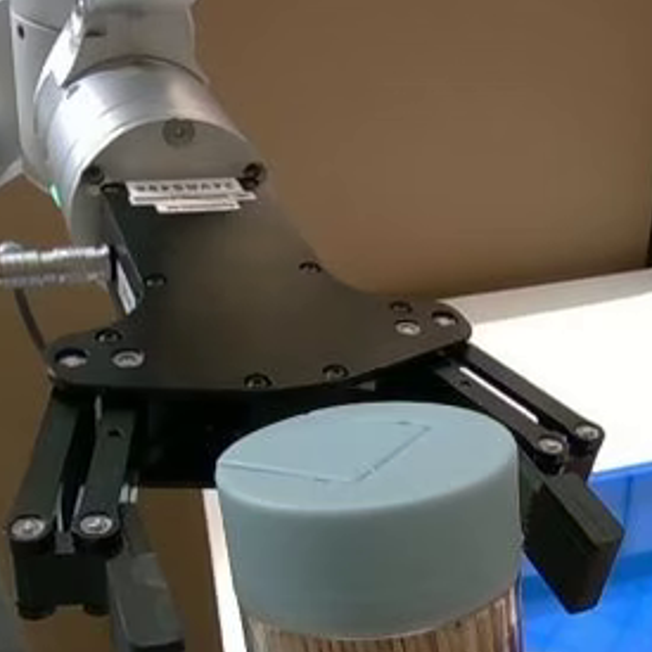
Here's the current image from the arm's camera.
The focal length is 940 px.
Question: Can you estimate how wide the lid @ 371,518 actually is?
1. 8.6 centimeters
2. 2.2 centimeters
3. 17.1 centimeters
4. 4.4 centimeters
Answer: 4.

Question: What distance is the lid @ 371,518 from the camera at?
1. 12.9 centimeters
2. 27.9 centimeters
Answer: 1.

